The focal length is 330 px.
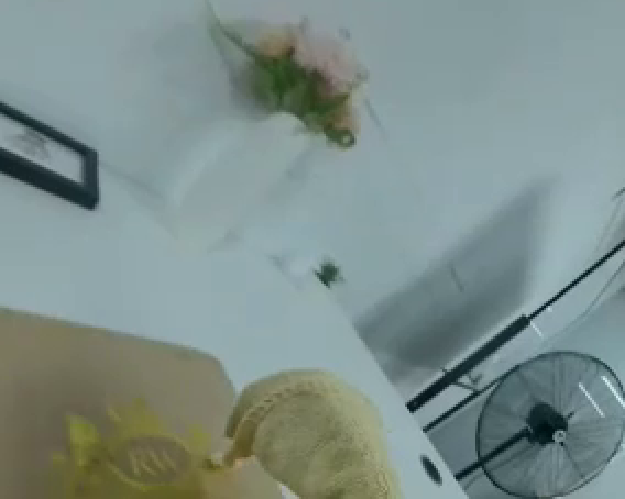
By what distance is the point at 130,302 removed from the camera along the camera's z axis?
0.942 ft

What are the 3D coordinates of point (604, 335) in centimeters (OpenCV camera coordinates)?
(238.5, 54.2, 204.1)

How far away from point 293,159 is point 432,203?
48.6 cm

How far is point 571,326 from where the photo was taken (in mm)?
2200

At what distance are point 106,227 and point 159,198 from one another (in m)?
0.150

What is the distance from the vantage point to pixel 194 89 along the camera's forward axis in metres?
0.431

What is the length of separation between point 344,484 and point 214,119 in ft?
1.559

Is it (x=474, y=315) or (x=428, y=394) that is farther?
(x=474, y=315)

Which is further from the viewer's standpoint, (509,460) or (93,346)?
(509,460)

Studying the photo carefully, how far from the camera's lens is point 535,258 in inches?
56.61

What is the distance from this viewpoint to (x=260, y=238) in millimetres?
645

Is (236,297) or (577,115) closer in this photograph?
(236,297)

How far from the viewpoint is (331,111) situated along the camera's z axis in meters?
0.410

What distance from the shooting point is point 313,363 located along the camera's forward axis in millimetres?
468

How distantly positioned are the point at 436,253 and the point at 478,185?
24.4cm

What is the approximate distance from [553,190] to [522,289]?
35.45 inches

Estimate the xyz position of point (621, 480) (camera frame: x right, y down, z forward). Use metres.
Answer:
(2.465, 1.674, 1.473)

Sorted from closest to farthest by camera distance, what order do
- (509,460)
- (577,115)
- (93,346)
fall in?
(93,346) < (577,115) < (509,460)

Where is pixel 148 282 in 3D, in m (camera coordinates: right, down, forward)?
(-0.162, 0.025, 0.329)

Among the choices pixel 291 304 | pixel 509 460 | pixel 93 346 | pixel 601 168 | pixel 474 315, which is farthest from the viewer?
pixel 474 315

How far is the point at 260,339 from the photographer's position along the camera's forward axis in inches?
16.06

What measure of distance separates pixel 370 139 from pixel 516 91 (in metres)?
0.358

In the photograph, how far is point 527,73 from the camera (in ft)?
2.045
